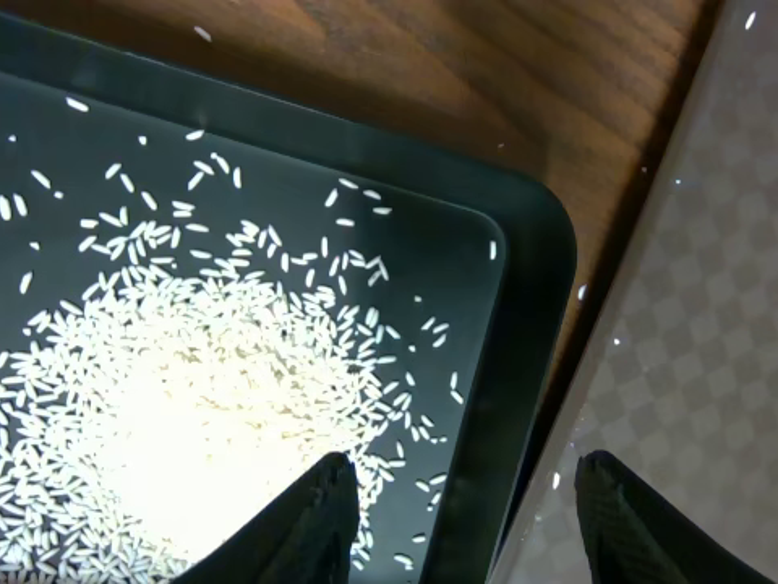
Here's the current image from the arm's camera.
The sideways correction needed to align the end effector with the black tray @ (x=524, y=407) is 2 cm right.
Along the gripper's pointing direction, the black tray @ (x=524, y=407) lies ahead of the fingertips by 7 cm.
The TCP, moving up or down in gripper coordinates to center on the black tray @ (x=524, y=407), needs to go 4 cm down.
